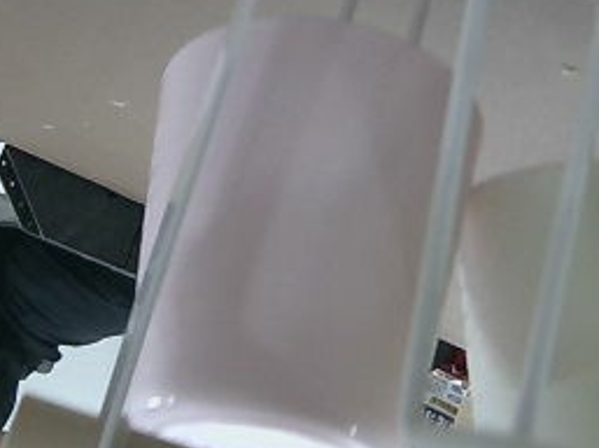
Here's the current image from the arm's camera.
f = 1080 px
From the viewpoint of this photo, pixel column 255, row 432 is 19.5 centimetres away.
Pixel column 26, row 150 is at a depth of 70.3 centimetres.
Pixel column 287, row 241 appears at a camera distance of 20.3 centimetres.
The camera sees pixel column 434, row 222 at a depth of 20.5 centimetres.
